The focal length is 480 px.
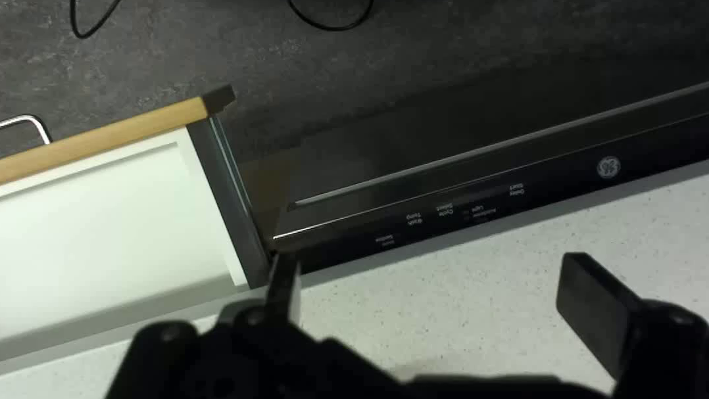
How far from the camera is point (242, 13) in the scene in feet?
3.704

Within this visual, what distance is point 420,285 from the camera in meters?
0.396

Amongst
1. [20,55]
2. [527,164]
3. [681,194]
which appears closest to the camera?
[681,194]

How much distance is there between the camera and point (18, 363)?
40.6 cm

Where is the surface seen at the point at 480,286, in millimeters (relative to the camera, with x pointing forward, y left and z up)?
(396, -102, -71)

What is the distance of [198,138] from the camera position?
418 mm

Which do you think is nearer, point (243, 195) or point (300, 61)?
point (243, 195)

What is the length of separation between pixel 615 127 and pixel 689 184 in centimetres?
11.4

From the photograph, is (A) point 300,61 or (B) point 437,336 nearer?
(B) point 437,336

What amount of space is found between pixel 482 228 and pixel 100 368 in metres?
0.348

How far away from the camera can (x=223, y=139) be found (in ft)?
1.442

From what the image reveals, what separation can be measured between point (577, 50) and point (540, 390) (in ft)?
4.260

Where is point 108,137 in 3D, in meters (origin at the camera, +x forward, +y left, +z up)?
(0.391, 0.204, 0.051)

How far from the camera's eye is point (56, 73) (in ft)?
3.729

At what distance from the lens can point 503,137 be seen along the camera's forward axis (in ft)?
1.869

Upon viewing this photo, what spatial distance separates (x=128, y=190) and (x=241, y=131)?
76.0cm

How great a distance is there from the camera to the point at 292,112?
1202mm

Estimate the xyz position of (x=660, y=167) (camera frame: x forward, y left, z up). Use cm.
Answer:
(45.6, -28.0, 2.9)

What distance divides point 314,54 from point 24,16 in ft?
2.224

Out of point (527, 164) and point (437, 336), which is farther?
point (527, 164)

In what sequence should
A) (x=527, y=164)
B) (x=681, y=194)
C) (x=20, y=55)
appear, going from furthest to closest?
(x=20, y=55)
(x=527, y=164)
(x=681, y=194)

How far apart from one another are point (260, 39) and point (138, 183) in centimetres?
77.6

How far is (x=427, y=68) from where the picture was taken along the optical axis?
119.7 cm
